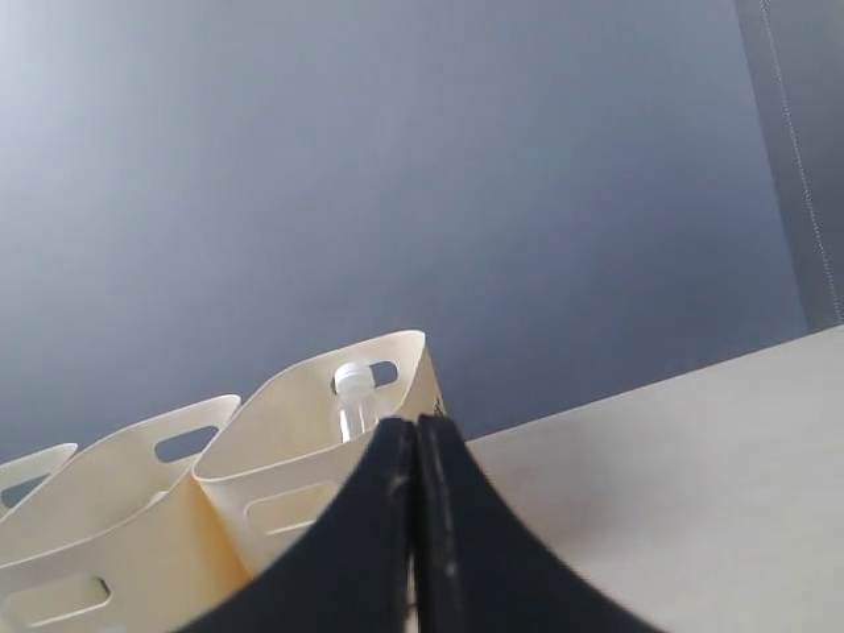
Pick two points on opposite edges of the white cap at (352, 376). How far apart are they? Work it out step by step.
Real size ≈ 4.2 cm
Edges: (334, 379), (373, 373)
Size in the image = √((373 - 334)² + (379 - 373)²) = 39 px
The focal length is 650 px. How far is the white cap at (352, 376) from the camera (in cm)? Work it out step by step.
Depth = focal length · real size / size in the image = 650 · 4.2 / 39 = 70.0 cm
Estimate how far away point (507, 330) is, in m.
1.003
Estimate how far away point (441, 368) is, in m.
1.022
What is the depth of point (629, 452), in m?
0.582
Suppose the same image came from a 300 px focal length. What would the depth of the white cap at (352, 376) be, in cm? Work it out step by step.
Depth = focal length · real size / size in the image = 300 · 4.2 / 39 = 32.3 cm
